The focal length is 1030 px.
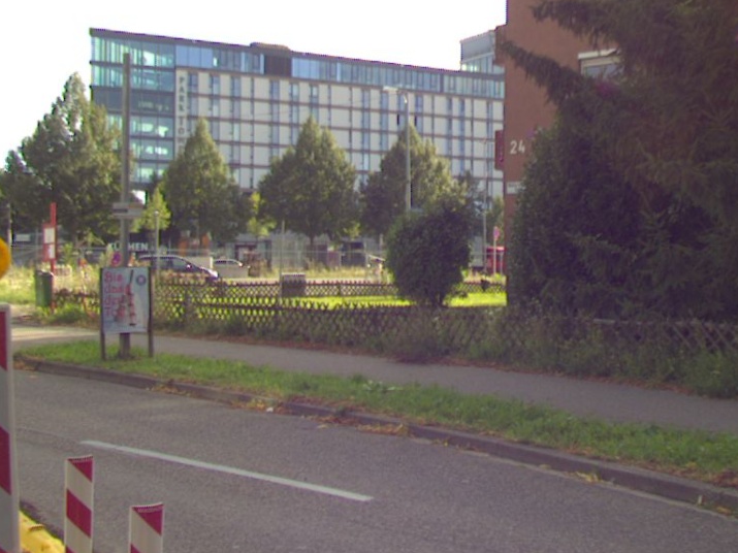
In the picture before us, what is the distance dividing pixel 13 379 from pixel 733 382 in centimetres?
850

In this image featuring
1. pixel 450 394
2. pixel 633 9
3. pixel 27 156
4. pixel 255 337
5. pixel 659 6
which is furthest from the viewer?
pixel 27 156

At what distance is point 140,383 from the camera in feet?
39.6

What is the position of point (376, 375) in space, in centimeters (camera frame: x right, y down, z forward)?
(9, 114, 1245)

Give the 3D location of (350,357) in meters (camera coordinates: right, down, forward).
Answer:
(-0.26, 1.09, 14.30)

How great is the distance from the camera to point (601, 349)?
11813 mm

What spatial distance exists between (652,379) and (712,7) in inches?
200

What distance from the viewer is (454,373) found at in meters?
12.4

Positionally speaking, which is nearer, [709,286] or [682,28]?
[709,286]

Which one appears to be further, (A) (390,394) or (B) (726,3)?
(B) (726,3)

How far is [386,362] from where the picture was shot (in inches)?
537

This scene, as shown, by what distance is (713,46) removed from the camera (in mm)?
13171

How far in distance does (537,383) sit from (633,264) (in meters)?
4.41

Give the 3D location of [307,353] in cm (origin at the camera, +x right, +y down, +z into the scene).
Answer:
(-91, 108, 1509)

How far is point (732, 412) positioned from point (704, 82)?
5961 millimetres

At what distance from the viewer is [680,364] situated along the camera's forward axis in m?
11.1

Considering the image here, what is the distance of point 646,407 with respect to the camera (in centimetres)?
979

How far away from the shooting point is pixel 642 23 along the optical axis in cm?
1381

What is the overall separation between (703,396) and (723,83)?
5000mm

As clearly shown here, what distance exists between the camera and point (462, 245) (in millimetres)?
23219

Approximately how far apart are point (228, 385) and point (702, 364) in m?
5.02

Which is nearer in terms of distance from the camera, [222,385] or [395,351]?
[222,385]

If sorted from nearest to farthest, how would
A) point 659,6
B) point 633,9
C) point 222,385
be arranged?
point 222,385 < point 659,6 < point 633,9
